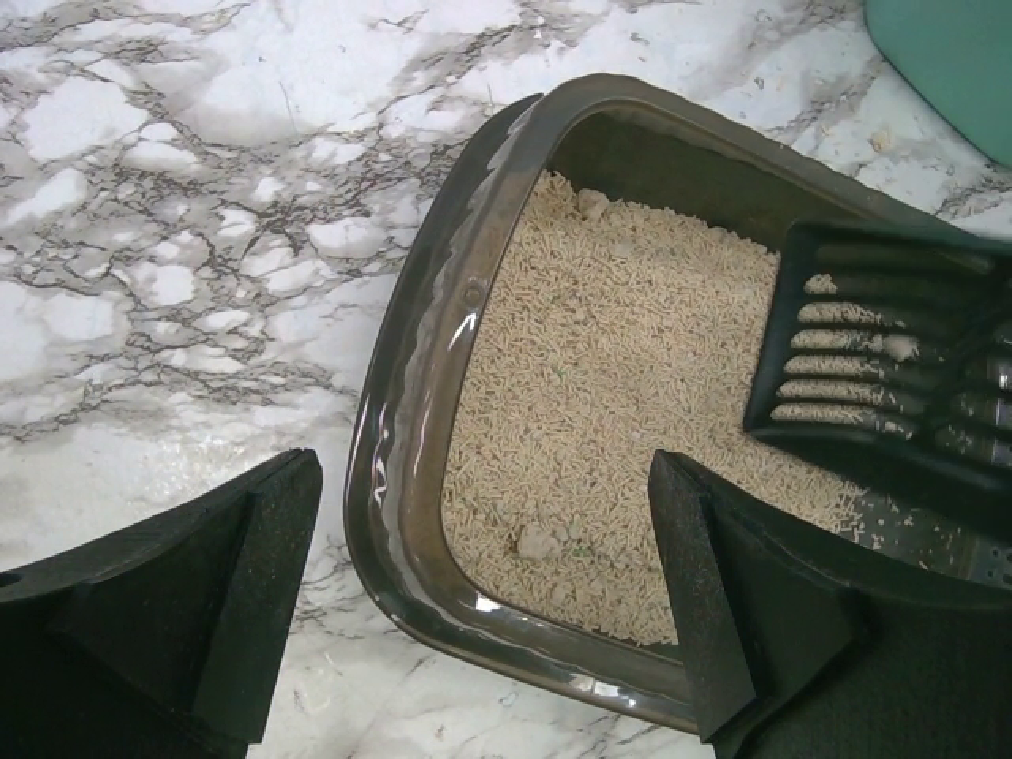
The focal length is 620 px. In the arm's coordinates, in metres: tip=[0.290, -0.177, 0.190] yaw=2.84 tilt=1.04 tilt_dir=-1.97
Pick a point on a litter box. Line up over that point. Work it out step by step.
Litter box: at (617, 135)
Where the gripper would land: (445, 475)
Error right in the image ≈ 0.067 m
Error up in the image ≈ 0.142 m
Image right, in the arm's axes = (cos(yaw), sin(yaw)) = (cos(2.84), sin(2.84)) = (-0.955, 0.297)
Image up, in the arm's axes = (-sin(yaw), cos(yaw)) = (-0.297, -0.955)
Move = error right × image right + error up × image up = 0.067 × (-0.955, 0.297) + 0.142 × (-0.297, -0.955) = (-0.106, -0.116) m
Goal = tip + move = (0.290, -0.177) + (-0.106, -0.116) = (0.184, -0.293) m
Distance to move = √((-0.106)² + (-0.116)²) = 0.157 m
Lined up to begin with (within 0.02 m)? 0.157 ≥ 0.02, so no
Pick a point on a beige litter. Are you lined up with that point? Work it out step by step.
Beige litter: at (620, 336)
Where the gripper would land: (445, 475)
Error right in the image ≈ 0.092 m
Error up in the image ≈ 0.074 m
Image right, in the arm's axes = (cos(yaw), sin(yaw)) = (cos(2.84), sin(2.84)) = (-0.955, 0.297)
Image up, in the arm's axes = (-sin(yaw), cos(yaw)) = (-0.297, -0.955)
Move = error right × image right + error up × image up = 0.092 × (-0.955, 0.297) + 0.074 × (-0.297, -0.955) = (-0.110, -0.043) m
Goal = tip + move = (0.290, -0.177) + (-0.110, -0.043) = (0.180, -0.220) m
Distance to move = √((-0.110)² + (-0.043)²) = 0.118 m
Lined up (within 0.02 m)? 0.118 ≥ 0.02, so no
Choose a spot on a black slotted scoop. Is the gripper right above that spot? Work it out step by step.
Black slotted scoop: at (883, 378)
Where the gripper would land: (445, 475)
Error right in the image ≈ 0.255 m
Error up in the image ≈ 0.057 m
Image right, in the arm's axes = (cos(yaw), sin(yaw)) = (cos(2.84), sin(2.84)) = (-0.955, 0.297)
Image up, in the arm's axes = (-sin(yaw), cos(yaw)) = (-0.297, -0.955)
Move = error right × image right + error up × image up = 0.255 × (-0.955, 0.297) + 0.057 × (-0.297, -0.955) = (-0.260, 0.021) m
Goal = tip + move = (0.290, -0.177) + (-0.260, 0.021) = (0.030, -0.156) m
Distance to move = √((-0.260)² + 0.021²) = 0.261 m
Lined up (within 0.02 m)? 0.261 ≥ 0.02, so no
